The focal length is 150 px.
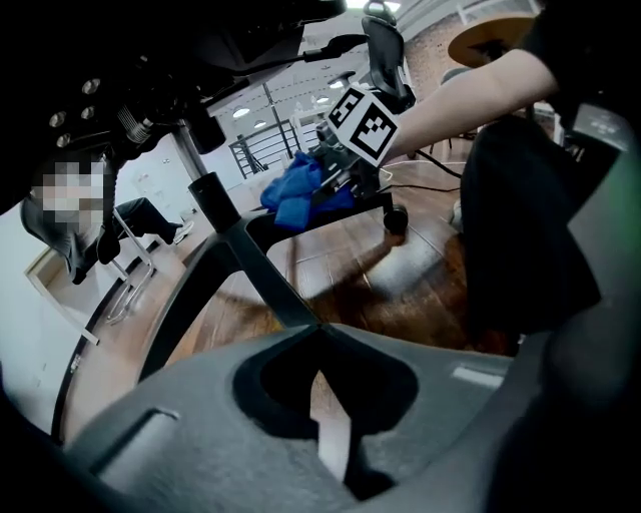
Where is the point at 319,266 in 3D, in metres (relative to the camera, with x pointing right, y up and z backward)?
(-0.004, -0.030, -0.345)

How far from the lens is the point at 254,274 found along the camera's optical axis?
0.151 meters

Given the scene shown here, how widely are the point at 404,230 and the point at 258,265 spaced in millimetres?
346

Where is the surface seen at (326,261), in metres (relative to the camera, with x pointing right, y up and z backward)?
(0.010, -0.019, -0.352)

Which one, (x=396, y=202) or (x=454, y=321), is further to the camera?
(x=396, y=202)

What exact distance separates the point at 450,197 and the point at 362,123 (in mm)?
488

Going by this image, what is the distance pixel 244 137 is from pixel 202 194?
342.8 centimetres

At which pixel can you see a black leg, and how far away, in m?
(254, 270), 0.154 m

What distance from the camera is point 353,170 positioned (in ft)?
0.641

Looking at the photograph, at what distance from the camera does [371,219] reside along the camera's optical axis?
43.1 centimetres

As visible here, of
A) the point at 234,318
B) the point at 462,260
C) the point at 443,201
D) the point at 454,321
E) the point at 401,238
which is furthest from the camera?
the point at 443,201

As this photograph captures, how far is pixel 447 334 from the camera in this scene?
16.4 centimetres

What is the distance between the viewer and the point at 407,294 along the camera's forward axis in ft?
0.765

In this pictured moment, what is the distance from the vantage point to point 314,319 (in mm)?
126

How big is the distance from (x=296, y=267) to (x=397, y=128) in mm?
328

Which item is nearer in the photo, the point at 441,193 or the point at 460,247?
the point at 460,247

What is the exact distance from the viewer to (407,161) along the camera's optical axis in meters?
0.876

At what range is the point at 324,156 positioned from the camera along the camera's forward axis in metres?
0.203
